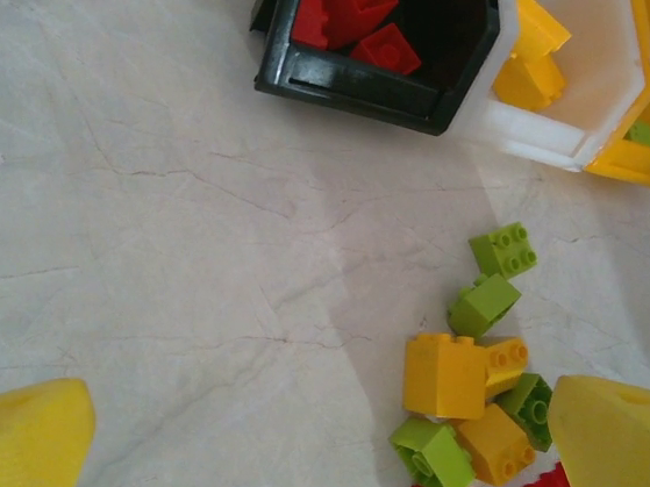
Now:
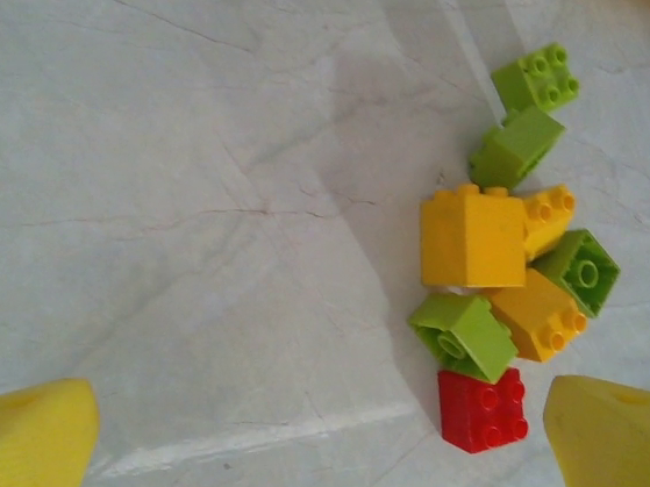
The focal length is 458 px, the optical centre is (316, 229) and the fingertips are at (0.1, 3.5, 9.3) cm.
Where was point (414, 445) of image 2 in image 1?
out of view
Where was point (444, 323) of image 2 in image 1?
[417, 445]
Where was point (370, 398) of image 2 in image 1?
out of view
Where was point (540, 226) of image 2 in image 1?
[498, 370]
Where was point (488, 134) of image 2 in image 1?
[462, 292]
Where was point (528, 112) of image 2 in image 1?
[494, 278]
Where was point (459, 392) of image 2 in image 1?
out of view
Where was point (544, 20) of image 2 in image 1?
[514, 199]
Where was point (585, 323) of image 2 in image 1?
[534, 455]
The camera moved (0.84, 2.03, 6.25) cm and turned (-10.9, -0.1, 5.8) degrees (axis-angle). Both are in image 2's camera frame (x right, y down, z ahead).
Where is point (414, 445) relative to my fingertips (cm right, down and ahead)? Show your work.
In image 1: out of view, so can't triangulate
Estimated depth: about 20.2 cm
Right of the camera = (x - centre x) * depth / focal length = (414 - 316) * 20.2 / 458 = 4.3 cm
Down from the camera = (y - centre y) * depth / focal length = (445 - 229) * 20.2 / 458 = 9.5 cm
Offset = (right, down, depth) - fingertips = (4.3, 9.5, 20.2) - (0.1, 3.5, 9.3) = (4.2, 6.0, 10.9) cm
If I closed now, would that point be between the fingertips? no
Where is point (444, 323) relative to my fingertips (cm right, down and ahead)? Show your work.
In image 1: (417, 445)
Lens distortion: small
Without the rotation = (417, 445) rotated by (10.9, 0.1, -5.8) degrees = (427, 336)
Shift in x = 427 - 444 = -17 px
Pixels from centre = 427 - 316 = 111 px
Depth = (focal length * move right - pixels from centre * move ahead) / shift = (458 * 0.84 - 111 * 6.25) / (-17) = (384.72 - 693.75) / (-17) = -309.03 / (-17) = 18.2 cm
Right of the camera = (x - centre x) * depth / focal length = (444 - 316) * 18.2 / 458 = 5.1 cm
Down from the camera = (y - centre y) * depth / focal length = (323 - 229) * 18.2 / 458 = 3.7 cm
Offset = (right, down, depth) - fingertips = (5.1, 3.7, 18.2) - (0.1, 3.5, 9.3) = (5.0, 0.2, 8.9) cm
If I closed now, would that point be between the fingertips? no
